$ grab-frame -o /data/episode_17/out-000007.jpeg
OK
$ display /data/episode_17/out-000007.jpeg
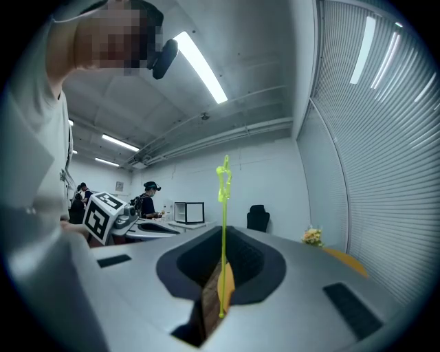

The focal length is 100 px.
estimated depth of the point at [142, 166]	4.2 m
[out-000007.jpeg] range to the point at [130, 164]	4.0 m
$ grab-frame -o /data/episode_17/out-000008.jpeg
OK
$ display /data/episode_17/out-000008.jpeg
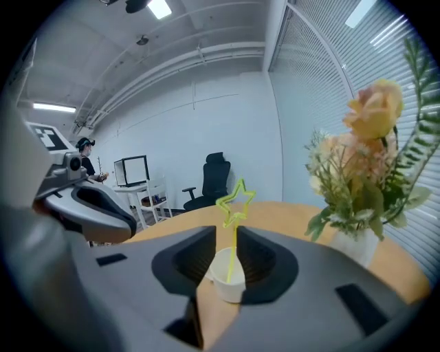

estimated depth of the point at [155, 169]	2.0 m
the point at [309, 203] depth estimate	0.8 m
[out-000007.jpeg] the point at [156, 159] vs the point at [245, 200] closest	the point at [245, 200]
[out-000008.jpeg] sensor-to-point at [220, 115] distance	1.7 m
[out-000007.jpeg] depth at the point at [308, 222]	1.6 m
